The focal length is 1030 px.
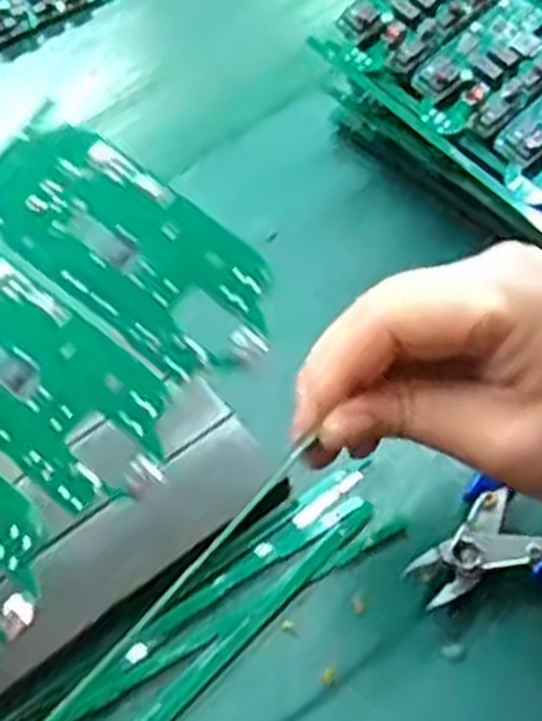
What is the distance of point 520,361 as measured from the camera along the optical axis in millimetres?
281

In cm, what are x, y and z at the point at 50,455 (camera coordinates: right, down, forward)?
(-6.4, 2.7, 30.3)

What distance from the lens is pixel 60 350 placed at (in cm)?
30.9

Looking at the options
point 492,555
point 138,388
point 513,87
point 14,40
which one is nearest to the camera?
point 138,388

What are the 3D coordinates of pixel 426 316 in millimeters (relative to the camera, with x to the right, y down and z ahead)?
(42, -12, 278)

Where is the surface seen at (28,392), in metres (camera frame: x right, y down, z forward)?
(-0.072, 0.009, 0.308)

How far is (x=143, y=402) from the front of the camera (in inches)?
12.03

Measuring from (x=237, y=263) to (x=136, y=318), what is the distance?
0.04 m

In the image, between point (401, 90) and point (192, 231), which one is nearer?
point (192, 231)

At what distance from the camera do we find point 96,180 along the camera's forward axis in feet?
1.05

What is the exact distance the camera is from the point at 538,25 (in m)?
0.42

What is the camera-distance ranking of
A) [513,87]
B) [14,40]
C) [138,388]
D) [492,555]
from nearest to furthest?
[138,388], [492,555], [513,87], [14,40]

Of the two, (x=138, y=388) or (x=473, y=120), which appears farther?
(x=473, y=120)

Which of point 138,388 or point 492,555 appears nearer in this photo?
point 138,388

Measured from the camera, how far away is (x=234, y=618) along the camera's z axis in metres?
0.37

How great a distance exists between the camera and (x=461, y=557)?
364 millimetres

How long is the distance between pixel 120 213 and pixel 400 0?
190mm

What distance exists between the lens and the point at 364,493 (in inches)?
15.33

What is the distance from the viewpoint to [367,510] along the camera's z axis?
1.265ft

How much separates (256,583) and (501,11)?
0.838 feet

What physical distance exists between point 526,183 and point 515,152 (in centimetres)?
1.4

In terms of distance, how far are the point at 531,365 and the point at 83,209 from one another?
0.14 meters

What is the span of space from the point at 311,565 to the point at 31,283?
146 mm
